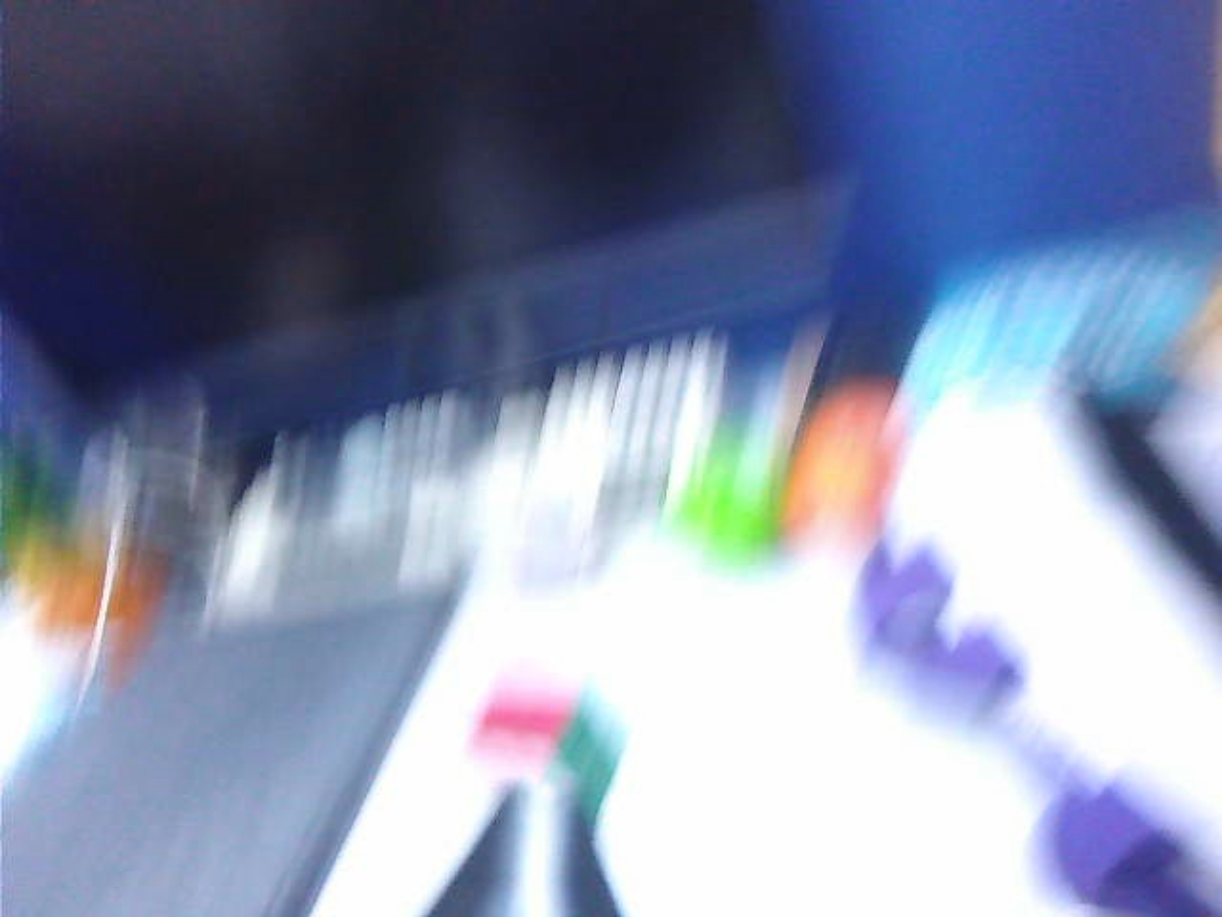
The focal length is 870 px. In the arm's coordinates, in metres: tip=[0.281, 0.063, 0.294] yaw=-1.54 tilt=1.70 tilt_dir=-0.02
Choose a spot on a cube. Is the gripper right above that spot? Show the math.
Cube: at (550, 736)
Where the gripper would land: below the image
Error right in the image: about -0.098 m
Error up in the image: about 0.247 m
Image right, in the arm's axes = (cos(yaw), sin(yaw)) = (cos(-1.54), sin(-1.54)) = (0.031, -1.000)
Image up, in the arm's axes = (-sin(yaw), cos(yaw)) = (1.000, 0.031)
Move = error right * image right + error up * image up = -0.098 * (0.031, -1.000) + 0.247 * (1.000, 0.031) = (0.244, 0.106) m
New position = tip + move = (0.281, 0.063) + (0.244, 0.106) = (0.525, 0.169) m
Length of the move = sqrt(0.244^2 + 0.106^2) = 0.266 m
Lined up (within 0.02 m)? 0.266 >= 0.02, so no
